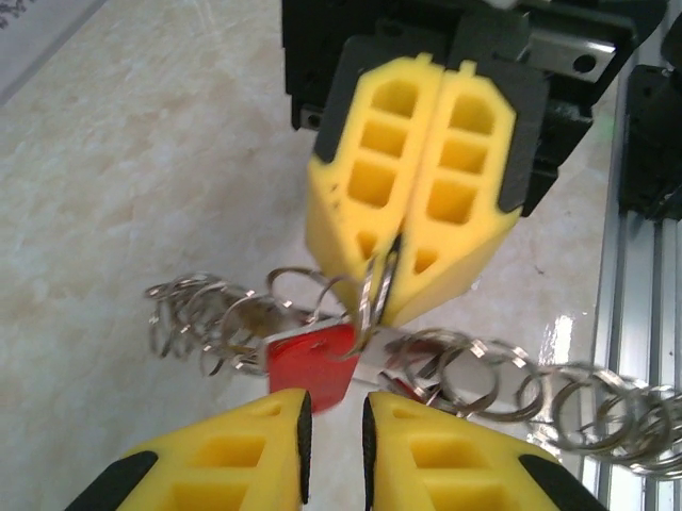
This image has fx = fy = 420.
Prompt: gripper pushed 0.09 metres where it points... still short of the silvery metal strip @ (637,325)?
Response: Yes

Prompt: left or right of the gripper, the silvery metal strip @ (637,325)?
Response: Right

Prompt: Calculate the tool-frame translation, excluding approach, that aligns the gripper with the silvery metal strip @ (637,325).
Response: Right: 0.246 metres; down: 0.125 metres

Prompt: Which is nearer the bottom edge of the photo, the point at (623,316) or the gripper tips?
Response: The gripper tips

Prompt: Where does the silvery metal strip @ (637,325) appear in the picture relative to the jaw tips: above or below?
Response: Above

